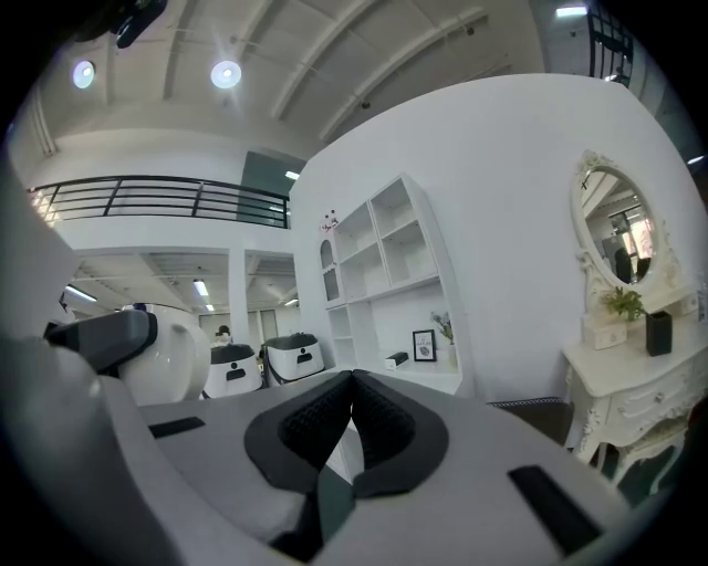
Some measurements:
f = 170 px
The spot at pixel (x=313, y=293) is at a depth of 2.1 meters.
A straight line from the spot at pixel (x=399, y=336) to the spot at pixel (x=257, y=187) would be 3.7 meters long.
In this image, the spot at pixel (x=350, y=198) is behind the spot at pixel (x=399, y=336) by roughly 0.4 meters.
